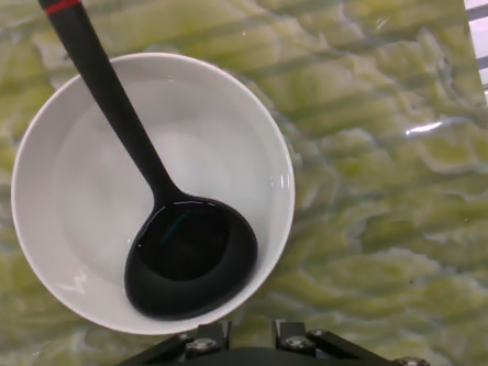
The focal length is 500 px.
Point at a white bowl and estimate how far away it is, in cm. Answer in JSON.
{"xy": [82, 197], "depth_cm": 37.1}
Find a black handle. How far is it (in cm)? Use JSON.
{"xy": [75, 36], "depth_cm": 29.2}
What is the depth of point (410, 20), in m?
0.399
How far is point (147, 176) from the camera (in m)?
0.344
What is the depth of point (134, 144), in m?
0.329
